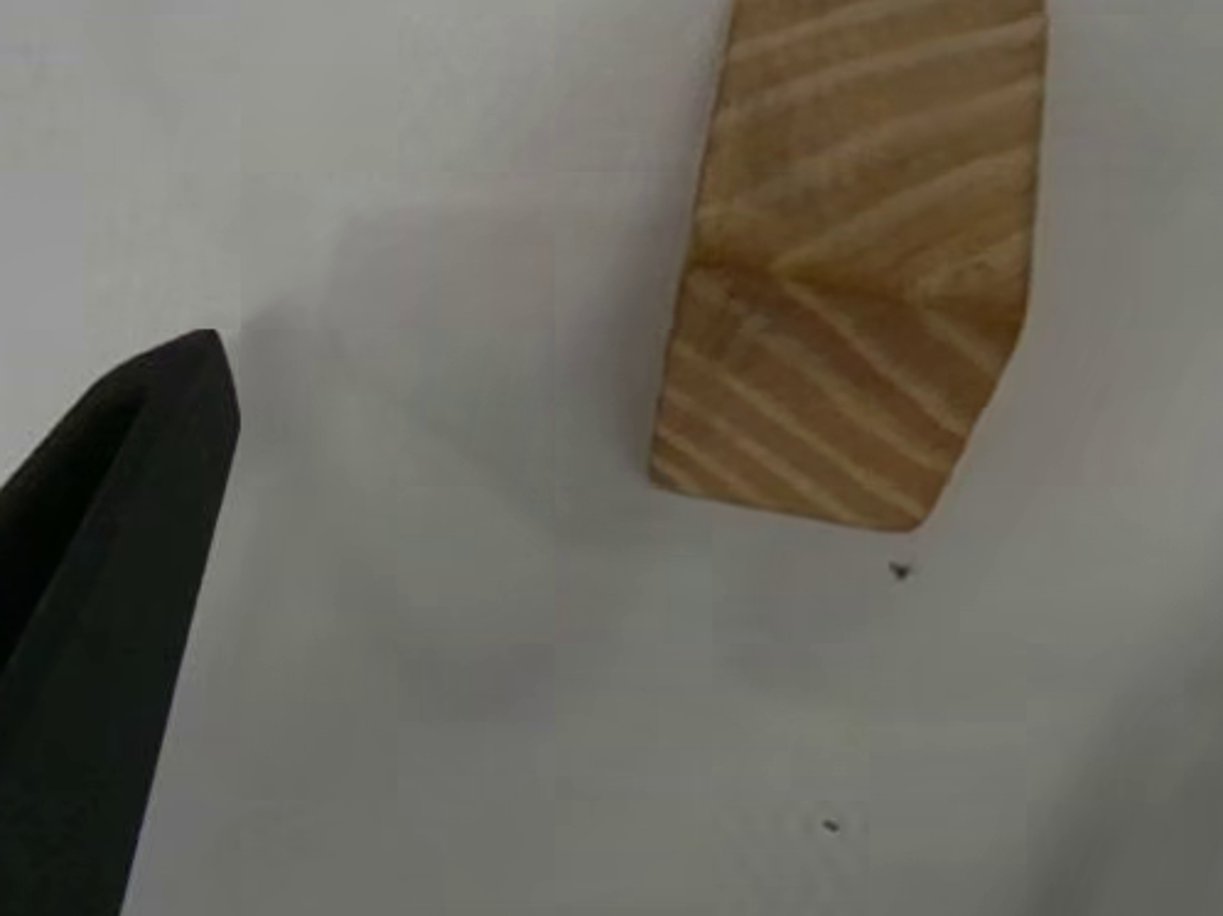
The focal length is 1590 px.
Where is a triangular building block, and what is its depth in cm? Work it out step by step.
Pixel: (858, 232)
Edges: (696, 203), (1029, 265)
Apparent span = √((1029 - 696)² + (265 - 203)²) = 339 px
True span ≈ 2.4 cm
Depth = focal length × true span / apparent span = 1590 × 2.4 / 339 = 11.3 cm
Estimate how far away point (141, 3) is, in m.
0.131
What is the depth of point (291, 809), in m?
0.149
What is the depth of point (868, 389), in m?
0.123
